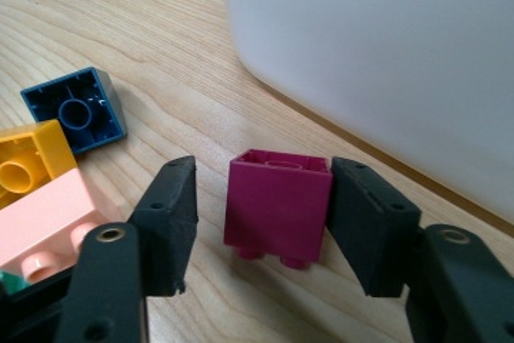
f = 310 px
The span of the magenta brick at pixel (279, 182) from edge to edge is 2.7 centimeters.
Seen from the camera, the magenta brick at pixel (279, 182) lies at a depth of 8.4 centimeters.
